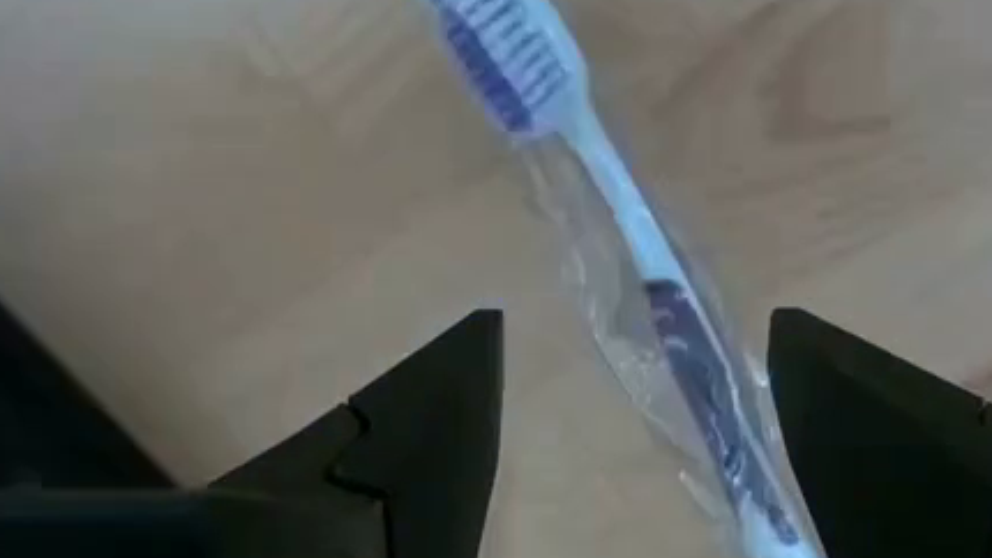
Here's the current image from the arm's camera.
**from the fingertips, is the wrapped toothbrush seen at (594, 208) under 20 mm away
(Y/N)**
N

